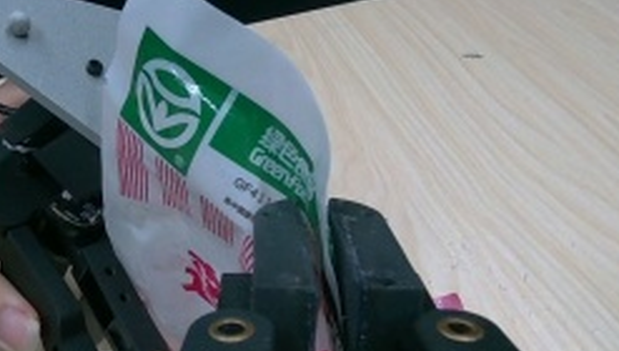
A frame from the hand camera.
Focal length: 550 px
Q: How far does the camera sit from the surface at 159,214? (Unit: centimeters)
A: about 12.5 cm
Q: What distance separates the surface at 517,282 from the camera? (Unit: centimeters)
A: about 28.2 cm
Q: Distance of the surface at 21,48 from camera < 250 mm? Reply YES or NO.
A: YES
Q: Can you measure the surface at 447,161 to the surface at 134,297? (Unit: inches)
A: about 9.0 in
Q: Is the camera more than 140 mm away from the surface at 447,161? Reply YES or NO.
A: YES
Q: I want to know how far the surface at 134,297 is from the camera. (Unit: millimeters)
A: about 173 mm
